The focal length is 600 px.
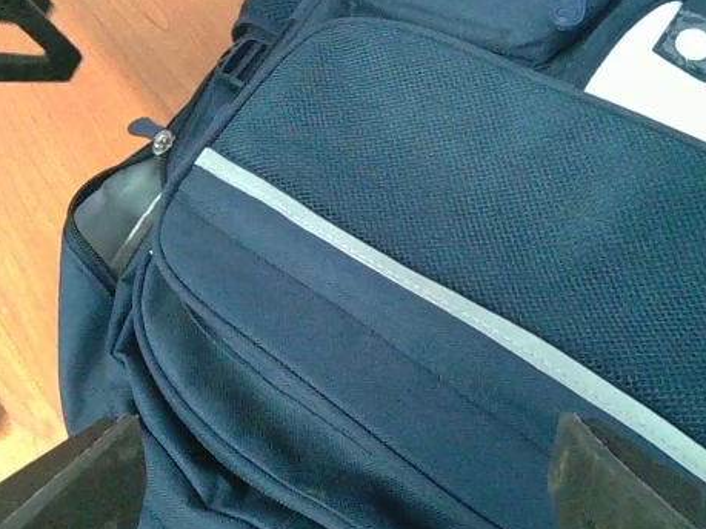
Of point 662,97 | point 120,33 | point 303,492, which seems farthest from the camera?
point 120,33

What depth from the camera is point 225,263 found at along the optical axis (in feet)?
0.73

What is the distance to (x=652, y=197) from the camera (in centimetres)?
20.9

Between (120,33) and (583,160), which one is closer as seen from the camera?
(583,160)

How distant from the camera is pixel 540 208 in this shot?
0.22 metres

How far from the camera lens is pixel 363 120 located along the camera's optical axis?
0.24 meters

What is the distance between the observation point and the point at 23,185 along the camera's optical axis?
36.2 cm

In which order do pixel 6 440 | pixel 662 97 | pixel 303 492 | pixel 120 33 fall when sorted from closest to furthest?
pixel 303 492
pixel 662 97
pixel 6 440
pixel 120 33

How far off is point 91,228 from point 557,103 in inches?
8.44

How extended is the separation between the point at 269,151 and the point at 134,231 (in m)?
0.10

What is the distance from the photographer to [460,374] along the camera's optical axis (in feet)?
0.64

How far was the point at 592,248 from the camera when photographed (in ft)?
0.68

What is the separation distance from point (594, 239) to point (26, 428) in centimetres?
27.2

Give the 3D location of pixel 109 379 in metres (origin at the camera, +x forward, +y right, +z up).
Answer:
(0.234, -0.095, -0.045)

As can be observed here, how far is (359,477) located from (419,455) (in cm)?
2.2

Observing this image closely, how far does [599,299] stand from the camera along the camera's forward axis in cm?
20.0

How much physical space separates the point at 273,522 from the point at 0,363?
19.9 centimetres

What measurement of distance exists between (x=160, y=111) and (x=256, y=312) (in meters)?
0.22

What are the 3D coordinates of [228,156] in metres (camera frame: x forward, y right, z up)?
(0.246, -0.051, 0.045)

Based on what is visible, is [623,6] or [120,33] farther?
[120,33]

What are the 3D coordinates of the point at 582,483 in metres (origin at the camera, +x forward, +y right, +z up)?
(0.085, 0.032, -0.030)

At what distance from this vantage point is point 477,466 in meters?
0.18
